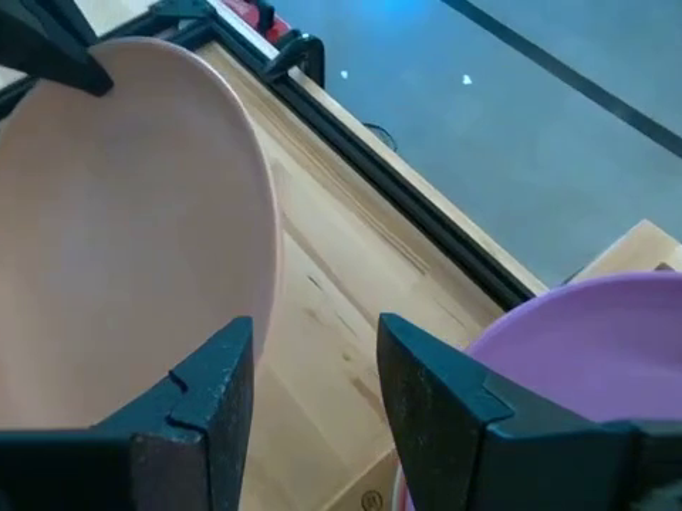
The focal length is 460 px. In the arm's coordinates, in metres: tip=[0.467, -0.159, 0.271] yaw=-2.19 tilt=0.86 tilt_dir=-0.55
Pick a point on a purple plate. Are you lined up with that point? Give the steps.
Purple plate: pixel (607, 356)
Where the gripper would land if lowered straight down: (317, 452)
Offset right in the picture: about 0.114 m
Offset up in the picture: about 0.015 m
Picture right, in the arm's axes = (cos(yaw), sin(yaw)) = (cos(-2.19), sin(-2.19)) = (-0.580, -0.814)
Picture up, in the arm's axes = (-sin(yaw), cos(yaw)) = (0.814, -0.580)
Move = offset right * picture right + offset up * picture up = 0.114 * (-0.580, -0.814) + 0.015 * (0.814, -0.580) = (-0.054, -0.101) m
Goal = tip + move = (0.467, -0.159) + (-0.054, -0.101) = (0.413, -0.260) m
Length of the move = sqrt((-0.054)^2 + (-0.101)^2) = 0.115 m
Lined up (within 0.02 m)? 0.115 >= 0.02, so no
